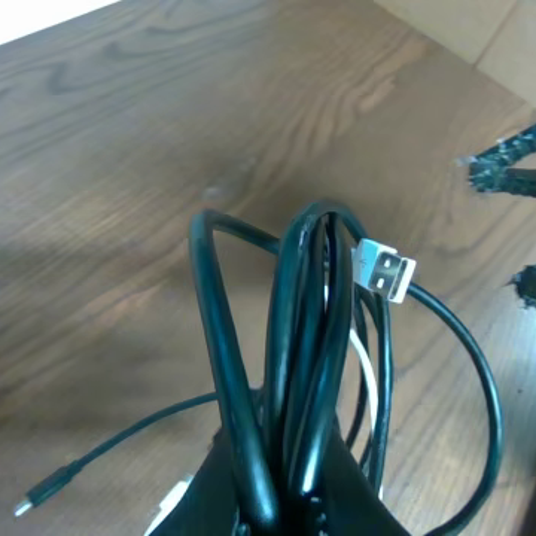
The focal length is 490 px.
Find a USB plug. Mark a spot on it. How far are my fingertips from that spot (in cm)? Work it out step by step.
Where the fingertips would meet: pixel (276, 439), depth ≈ 9.5 cm
USB plug: pixel (387, 274), depth ≈ 13.8 cm
Forward = object depth − fingertip depth = 13.8 − 9.5 = 4.3 cm
Right of the fingertips ≈ 3.1 cm
Down from the fingertips ≈ -3.2 cm
Straight-line distance = √(forward² + right² + down²) = √(4.3² + 3.1² + (-3.2)²) = 6.2 cm
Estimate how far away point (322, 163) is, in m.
0.584
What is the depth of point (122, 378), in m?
0.389
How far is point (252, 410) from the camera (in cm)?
7.0
